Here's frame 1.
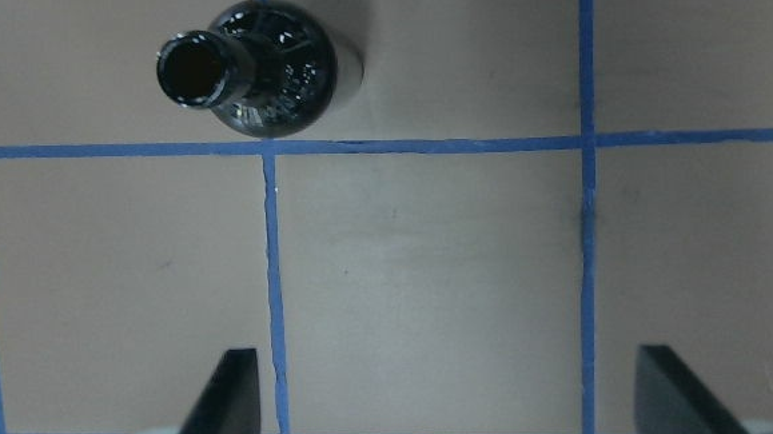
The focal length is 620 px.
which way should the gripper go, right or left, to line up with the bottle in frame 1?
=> Left.
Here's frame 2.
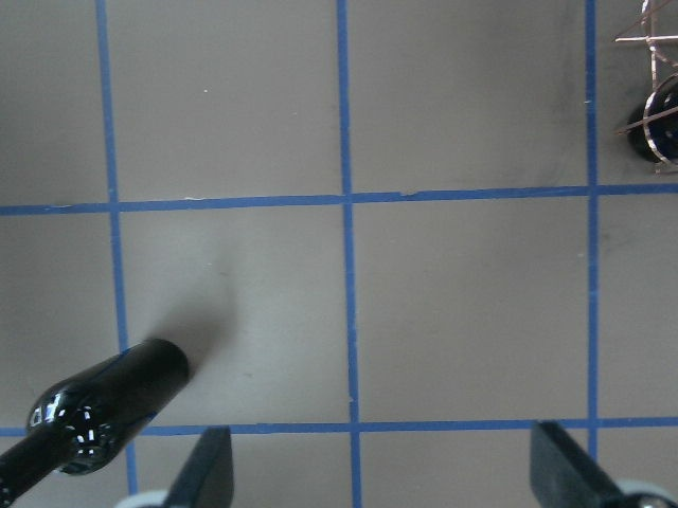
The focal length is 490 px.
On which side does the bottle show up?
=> Left.
